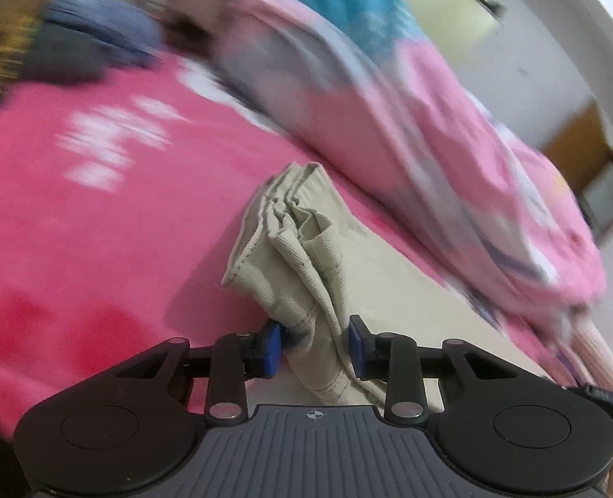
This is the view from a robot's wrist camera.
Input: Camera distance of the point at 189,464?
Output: about 4.4 cm
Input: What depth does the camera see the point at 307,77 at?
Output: about 40.5 cm
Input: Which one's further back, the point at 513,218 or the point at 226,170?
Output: the point at 513,218
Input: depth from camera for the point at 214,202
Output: about 25.0 cm
